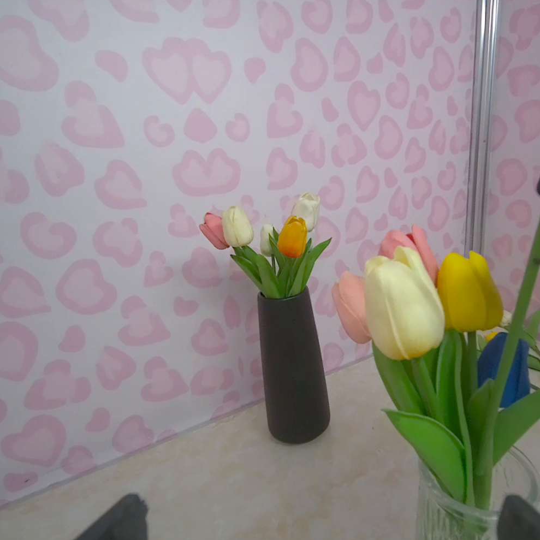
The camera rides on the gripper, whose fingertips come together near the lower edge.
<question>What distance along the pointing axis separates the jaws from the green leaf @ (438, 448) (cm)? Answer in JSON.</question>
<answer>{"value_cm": 6.9}</answer>
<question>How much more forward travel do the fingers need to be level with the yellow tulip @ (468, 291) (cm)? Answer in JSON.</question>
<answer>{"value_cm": 12.0}</answer>
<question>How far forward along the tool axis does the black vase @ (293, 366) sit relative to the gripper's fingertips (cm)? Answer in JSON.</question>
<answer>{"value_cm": 35.4}</answer>
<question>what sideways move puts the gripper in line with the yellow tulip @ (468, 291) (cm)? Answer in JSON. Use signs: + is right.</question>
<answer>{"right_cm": 8.4}</answer>
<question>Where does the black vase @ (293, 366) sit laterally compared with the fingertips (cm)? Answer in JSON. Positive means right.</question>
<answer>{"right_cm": -2.8}</answer>
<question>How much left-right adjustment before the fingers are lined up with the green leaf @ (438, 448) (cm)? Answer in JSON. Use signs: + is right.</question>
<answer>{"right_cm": 6.1}</answer>
